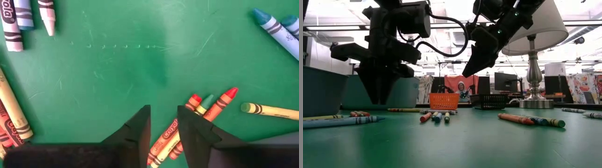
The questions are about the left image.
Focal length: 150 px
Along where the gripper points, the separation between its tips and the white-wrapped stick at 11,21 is 1.4cm.
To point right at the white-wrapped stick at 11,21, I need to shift 10.5cm to the left and 6.2cm up.
